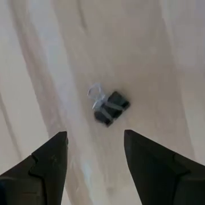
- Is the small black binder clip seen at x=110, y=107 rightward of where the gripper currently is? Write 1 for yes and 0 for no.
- 1
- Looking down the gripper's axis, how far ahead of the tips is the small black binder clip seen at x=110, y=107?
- around 6.9 cm
